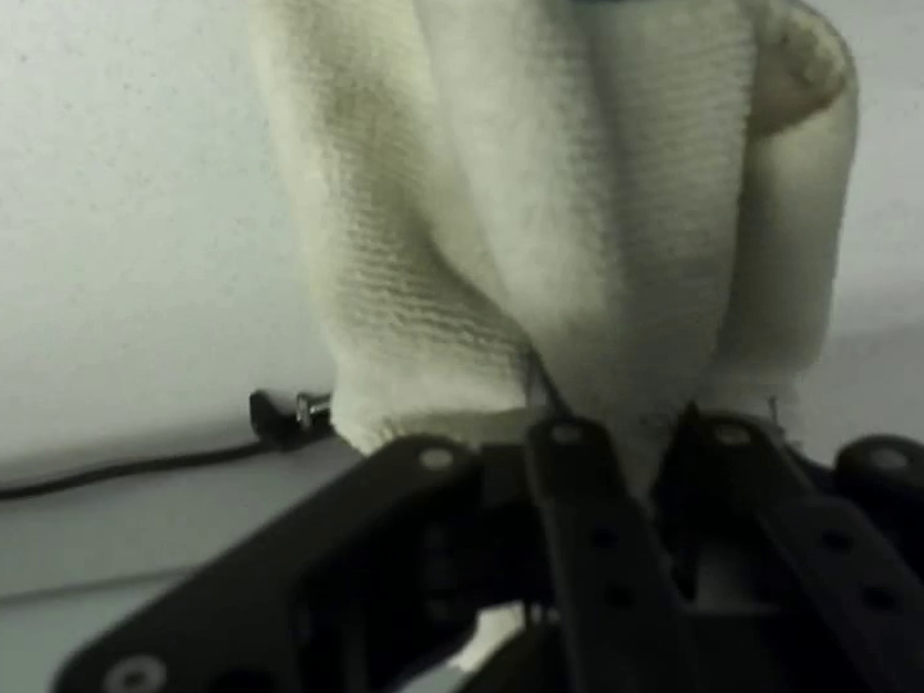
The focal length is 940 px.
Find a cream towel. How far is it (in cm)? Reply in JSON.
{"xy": [568, 164], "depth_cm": 13.8}
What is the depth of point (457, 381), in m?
0.153
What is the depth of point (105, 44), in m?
0.494
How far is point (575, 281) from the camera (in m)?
0.143
